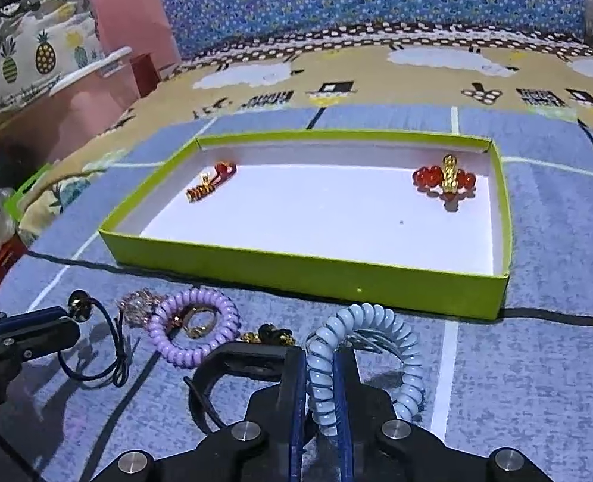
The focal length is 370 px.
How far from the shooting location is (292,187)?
0.983 ft

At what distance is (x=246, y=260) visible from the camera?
0.20 m

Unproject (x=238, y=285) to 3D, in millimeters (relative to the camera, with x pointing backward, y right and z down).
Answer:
(-225, -36, 27)

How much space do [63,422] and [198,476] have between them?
17.1 cm

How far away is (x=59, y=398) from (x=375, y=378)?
19.2 cm

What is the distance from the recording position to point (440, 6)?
1069mm

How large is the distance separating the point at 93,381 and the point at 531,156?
382mm

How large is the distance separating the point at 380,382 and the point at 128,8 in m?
1.76

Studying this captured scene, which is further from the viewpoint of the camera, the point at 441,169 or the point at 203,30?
the point at 203,30

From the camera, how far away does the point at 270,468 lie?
6.5cm

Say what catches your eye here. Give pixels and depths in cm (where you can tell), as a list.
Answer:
- light blue coil bracelet [367, 350]
- green tray [307, 277]: 19.4 cm
- red-gold bracelet [210, 182]
- purple coil bracelet [196, 327]

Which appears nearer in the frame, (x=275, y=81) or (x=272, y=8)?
(x=275, y=81)

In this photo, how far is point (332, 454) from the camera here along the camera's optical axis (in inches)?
5.34

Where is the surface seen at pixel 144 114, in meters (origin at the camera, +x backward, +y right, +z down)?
(-0.861, -0.396, -0.334)

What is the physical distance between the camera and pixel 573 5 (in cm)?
85.9

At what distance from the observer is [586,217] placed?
0.21m

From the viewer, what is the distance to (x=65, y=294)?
0.26m

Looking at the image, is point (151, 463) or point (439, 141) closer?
point (151, 463)
